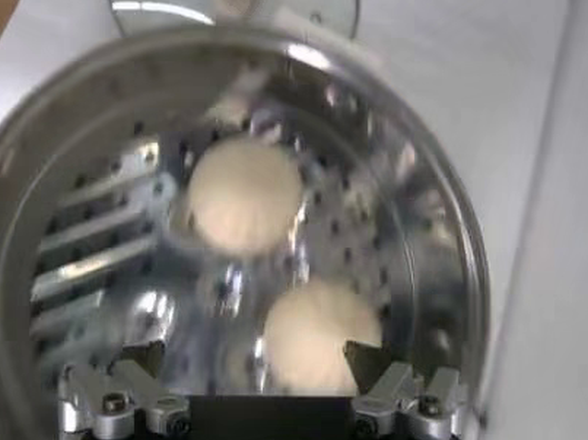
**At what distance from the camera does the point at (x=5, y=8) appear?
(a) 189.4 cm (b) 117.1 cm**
b

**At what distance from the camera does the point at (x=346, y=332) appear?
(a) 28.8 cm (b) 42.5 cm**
a

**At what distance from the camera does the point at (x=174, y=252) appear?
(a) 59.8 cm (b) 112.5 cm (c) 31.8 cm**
c

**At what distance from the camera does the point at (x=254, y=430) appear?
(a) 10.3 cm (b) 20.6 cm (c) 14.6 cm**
c

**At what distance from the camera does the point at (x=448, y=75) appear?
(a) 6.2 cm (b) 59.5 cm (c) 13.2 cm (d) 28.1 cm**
b

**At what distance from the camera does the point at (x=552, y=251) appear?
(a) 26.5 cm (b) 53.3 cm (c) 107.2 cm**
b

